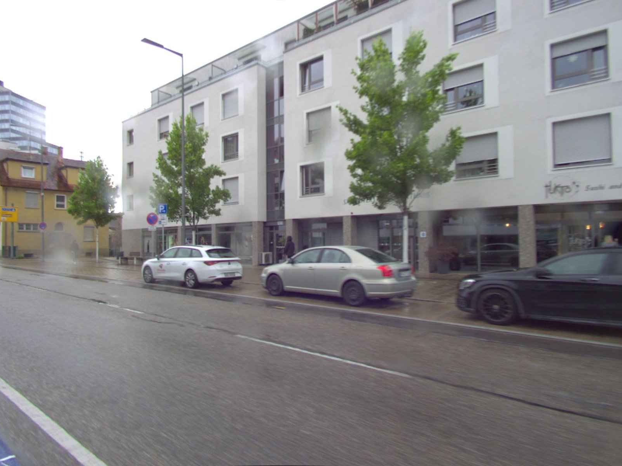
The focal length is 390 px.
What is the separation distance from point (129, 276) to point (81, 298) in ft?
25.9

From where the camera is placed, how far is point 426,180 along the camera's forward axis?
1466 centimetres

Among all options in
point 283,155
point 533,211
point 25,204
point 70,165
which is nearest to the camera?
point 533,211

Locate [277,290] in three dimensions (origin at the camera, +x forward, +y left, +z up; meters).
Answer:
(11.19, 0.97, -1.62)

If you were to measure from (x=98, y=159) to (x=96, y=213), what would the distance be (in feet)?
15.6

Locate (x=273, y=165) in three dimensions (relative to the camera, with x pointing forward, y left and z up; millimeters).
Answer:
(25416, 2519, 4318)

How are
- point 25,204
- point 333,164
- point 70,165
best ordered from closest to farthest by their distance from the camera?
point 333,164 → point 25,204 → point 70,165

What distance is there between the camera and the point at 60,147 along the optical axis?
41997 mm

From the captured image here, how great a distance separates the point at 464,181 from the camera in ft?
57.4

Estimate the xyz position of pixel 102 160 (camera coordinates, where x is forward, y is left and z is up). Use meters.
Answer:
(30.40, 16.92, 5.70)

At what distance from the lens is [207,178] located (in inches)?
923

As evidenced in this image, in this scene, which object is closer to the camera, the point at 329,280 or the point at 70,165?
the point at 329,280

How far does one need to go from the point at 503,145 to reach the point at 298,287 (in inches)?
447

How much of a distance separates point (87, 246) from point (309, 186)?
30.4 metres

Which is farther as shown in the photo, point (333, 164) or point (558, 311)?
point (333, 164)

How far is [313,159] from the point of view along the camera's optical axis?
22.4 metres

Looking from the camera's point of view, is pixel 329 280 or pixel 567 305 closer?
pixel 567 305

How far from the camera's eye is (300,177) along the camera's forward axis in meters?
23.2

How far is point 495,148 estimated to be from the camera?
1704 centimetres

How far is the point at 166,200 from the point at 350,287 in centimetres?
1474

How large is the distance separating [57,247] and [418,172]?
125 ft

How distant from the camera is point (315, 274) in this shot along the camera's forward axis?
10.2 meters

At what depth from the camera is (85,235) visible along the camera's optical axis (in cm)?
4062
